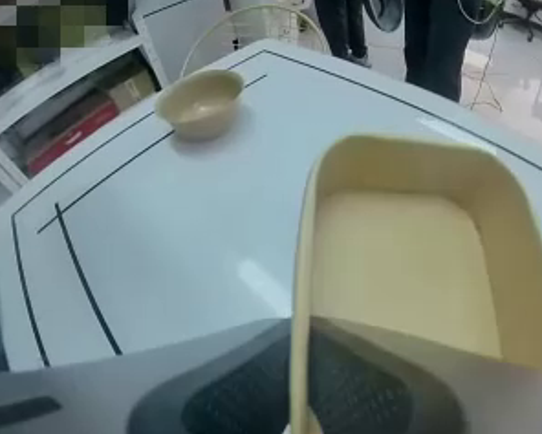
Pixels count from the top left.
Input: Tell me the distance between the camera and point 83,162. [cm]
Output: Looks like 36.9 centimeters.
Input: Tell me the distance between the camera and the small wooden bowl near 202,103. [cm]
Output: 37.1 centimeters or so.
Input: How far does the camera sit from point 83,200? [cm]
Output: Point 83,200 sits about 32.5 centimeters away.
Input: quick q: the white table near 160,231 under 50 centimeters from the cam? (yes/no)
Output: Yes
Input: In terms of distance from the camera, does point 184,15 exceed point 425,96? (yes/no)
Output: Yes
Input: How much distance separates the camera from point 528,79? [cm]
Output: Around 149.6 centimeters.
